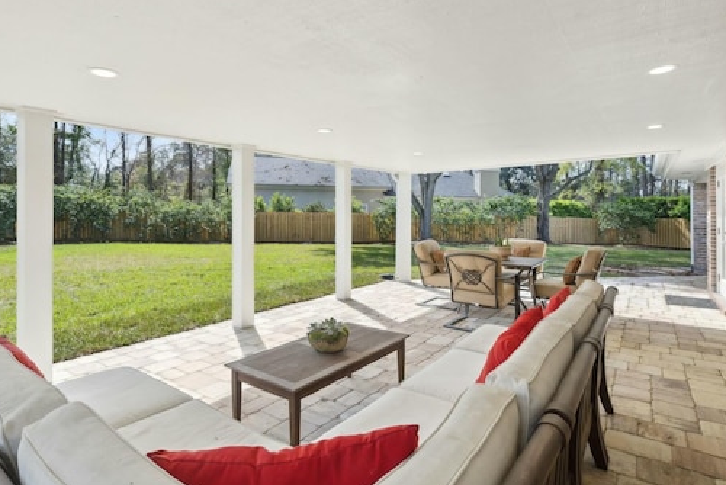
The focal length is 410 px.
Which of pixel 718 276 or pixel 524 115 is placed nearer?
pixel 524 115

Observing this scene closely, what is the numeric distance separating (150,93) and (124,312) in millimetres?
4256

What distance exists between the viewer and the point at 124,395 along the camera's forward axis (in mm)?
2139

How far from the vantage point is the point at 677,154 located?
6.14 meters

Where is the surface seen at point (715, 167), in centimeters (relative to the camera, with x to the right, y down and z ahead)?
(589, -127, 697)

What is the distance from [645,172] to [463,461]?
88.0 feet

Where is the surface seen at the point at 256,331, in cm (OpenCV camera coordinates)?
(-129, 106, 498)

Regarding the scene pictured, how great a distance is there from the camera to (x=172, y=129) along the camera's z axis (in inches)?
157

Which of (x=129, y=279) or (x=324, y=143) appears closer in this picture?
(x=324, y=143)

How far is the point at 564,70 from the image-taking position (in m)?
2.48

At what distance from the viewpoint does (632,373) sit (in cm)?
380

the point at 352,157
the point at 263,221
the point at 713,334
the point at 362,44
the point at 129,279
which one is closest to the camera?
the point at 362,44

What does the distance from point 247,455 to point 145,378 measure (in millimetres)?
1697

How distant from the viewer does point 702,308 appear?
614cm

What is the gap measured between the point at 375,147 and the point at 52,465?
16.2 ft

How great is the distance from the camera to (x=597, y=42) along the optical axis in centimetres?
208

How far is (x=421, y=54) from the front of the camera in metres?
2.19

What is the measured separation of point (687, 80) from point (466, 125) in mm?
1743

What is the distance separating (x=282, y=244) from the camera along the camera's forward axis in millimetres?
14537

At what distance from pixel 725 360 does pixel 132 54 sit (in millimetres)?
5520

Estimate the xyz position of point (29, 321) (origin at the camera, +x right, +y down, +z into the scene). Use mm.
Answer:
(-2636, 619, 3240)

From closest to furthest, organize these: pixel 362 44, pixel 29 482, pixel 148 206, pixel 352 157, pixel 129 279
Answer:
pixel 29 482, pixel 362 44, pixel 352 157, pixel 129 279, pixel 148 206
